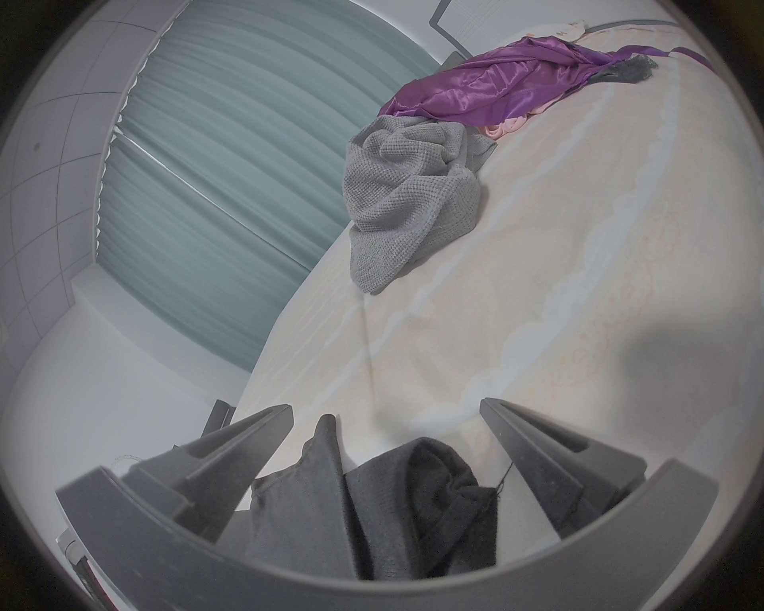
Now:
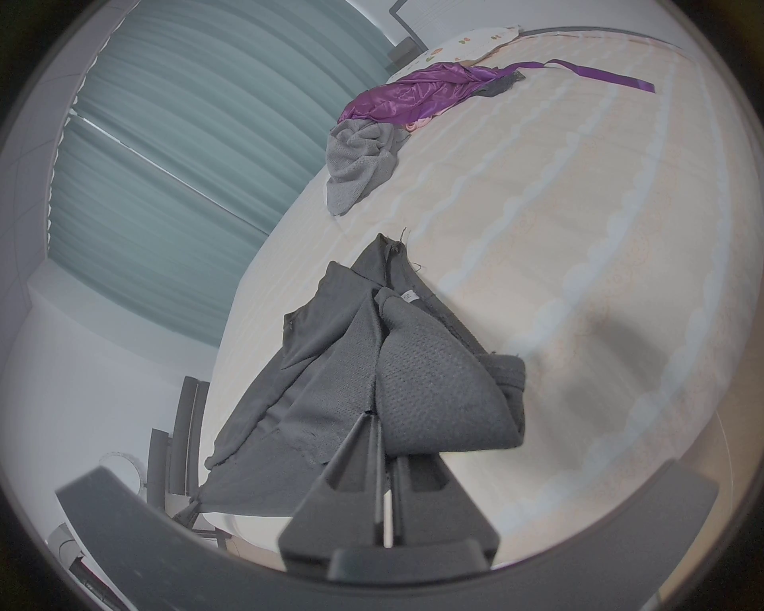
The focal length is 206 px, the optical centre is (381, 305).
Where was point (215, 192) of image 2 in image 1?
[257, 223]
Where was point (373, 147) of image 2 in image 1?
[436, 158]
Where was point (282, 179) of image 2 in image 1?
[325, 213]
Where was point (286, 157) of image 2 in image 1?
[329, 189]
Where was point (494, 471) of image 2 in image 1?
out of view
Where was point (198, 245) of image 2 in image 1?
[239, 274]
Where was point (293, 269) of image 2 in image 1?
[300, 361]
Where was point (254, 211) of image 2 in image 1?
[296, 245]
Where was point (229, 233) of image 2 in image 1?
[270, 266]
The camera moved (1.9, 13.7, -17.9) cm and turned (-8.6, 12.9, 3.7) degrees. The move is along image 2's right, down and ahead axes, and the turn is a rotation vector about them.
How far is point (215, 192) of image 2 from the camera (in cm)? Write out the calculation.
In image 1: (257, 223)
Lens distortion: too large to triangulate
Depth by eye ≈ 114.6 cm
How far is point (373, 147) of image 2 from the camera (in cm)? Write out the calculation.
In image 1: (436, 158)
Lens distortion: too large to triangulate
Depth by eye ≈ 30.8 cm
